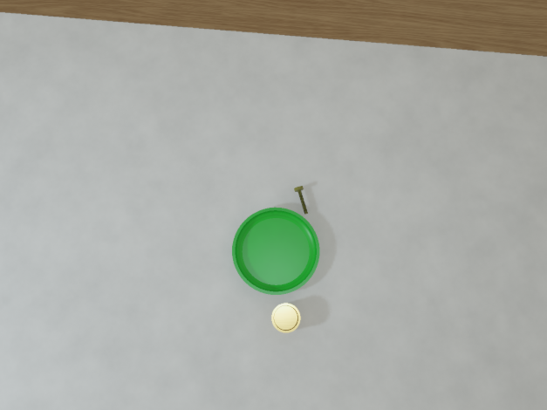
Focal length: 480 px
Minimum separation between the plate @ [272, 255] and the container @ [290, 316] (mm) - 13 mm
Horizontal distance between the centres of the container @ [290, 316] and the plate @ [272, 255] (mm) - 100 mm
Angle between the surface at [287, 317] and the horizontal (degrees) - 0 degrees
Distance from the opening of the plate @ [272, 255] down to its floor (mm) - 10 mm
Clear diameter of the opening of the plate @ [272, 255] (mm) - 123 mm
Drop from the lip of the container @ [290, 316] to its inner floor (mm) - 20 mm
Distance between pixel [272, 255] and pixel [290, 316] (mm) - 94 mm
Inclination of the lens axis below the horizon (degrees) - 78 degrees
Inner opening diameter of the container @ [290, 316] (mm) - 36 mm
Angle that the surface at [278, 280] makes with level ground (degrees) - 1 degree
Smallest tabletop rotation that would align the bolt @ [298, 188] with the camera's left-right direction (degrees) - 74 degrees
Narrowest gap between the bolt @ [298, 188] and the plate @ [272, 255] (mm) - 7 mm
